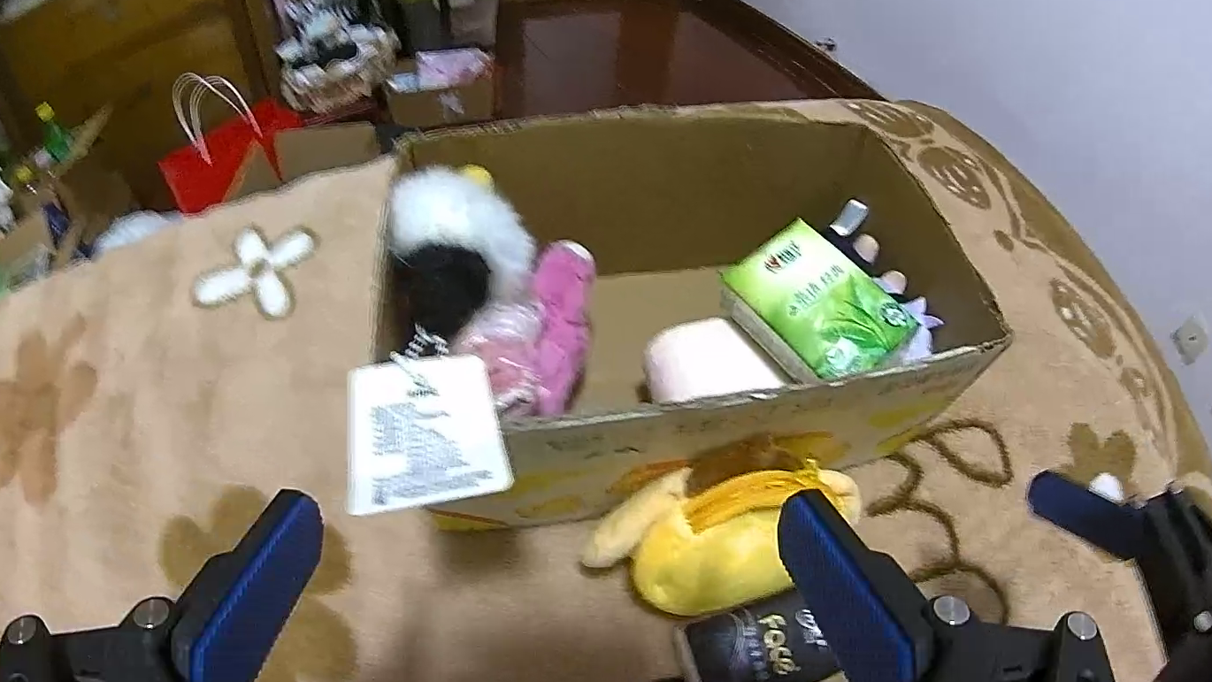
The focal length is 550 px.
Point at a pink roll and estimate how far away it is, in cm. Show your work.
Pixel: (705, 363)
Edges: (643, 368), (756, 352)
Size in pixels = √((756 − 643)² + (368 − 352)²) = 114 px
Actual size ≈ 5.0 cm
Depth = focal length × actual size / size in pixels = 550 × 5.0 / 114 = 24.1 cm
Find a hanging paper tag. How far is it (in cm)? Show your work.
Pixel: (426, 438)
Edges: (349, 441), (498, 420)
Size in pixels = √((498 − 349)² + (441 − 420)²) = 150 px
Actual size ≈ 4.1 cm
Depth = focal length × actual size / size in pixels = 550 × 4.1 / 150 = 15.0 cm
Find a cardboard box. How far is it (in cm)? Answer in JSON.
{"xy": [736, 416], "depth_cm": 15.8}
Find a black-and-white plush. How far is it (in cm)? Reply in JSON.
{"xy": [462, 248], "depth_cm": 18.9}
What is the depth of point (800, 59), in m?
1.47
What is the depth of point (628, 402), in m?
0.27
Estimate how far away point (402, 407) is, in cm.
14.5
